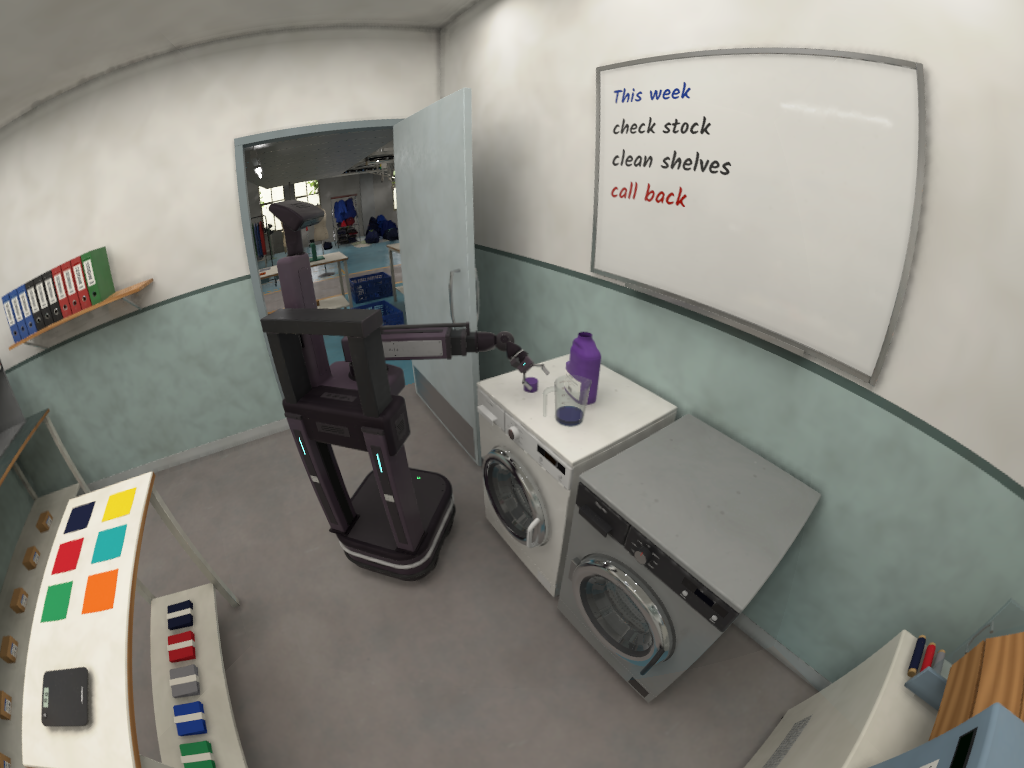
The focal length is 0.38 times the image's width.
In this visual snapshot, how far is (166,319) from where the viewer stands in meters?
1.828

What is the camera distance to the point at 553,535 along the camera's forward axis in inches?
54.54

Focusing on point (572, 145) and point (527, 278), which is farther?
point (527, 278)

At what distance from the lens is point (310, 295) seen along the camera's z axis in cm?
120.6

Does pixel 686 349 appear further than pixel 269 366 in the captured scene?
No

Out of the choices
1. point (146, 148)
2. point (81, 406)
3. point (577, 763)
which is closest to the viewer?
point (577, 763)

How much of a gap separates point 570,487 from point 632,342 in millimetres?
680

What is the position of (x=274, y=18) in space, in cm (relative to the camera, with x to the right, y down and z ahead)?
(-140.7, -216.5, 123.6)

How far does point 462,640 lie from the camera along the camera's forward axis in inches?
54.37

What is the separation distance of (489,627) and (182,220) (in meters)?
2.873

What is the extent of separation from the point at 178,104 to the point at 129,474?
8.830 ft

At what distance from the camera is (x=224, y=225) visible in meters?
1.849

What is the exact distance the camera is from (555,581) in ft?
4.881

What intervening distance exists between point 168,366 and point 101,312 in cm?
66.1

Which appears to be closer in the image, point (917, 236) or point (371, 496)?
point (917, 236)

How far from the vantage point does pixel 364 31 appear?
170.7 centimetres

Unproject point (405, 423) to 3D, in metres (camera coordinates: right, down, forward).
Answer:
(-0.363, 0.135, 1.285)

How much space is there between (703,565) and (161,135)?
3.314 m

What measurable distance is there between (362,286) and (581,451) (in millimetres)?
5103

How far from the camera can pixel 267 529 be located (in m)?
1.818

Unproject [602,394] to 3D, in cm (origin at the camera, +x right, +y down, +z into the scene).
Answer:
(35.5, 4.1, 149.2)

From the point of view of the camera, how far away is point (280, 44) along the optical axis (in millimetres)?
1467

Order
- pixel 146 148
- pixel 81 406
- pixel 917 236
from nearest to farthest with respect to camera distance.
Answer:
pixel 917 236 < pixel 146 148 < pixel 81 406
